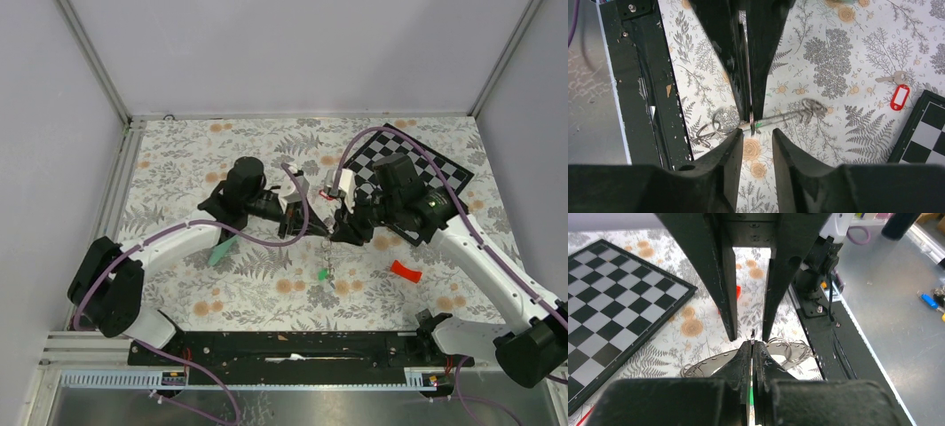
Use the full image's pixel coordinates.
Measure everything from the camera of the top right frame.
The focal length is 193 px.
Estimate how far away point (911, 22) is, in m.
0.344
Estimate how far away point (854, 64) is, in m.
0.349
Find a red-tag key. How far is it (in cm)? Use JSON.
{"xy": [899, 96], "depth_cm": 33.9}
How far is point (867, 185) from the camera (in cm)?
3.2
